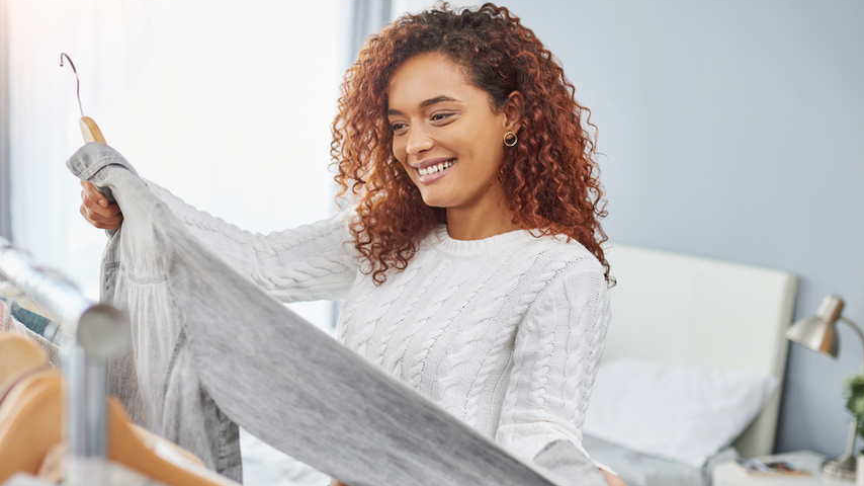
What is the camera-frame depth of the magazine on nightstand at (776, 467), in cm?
246.1
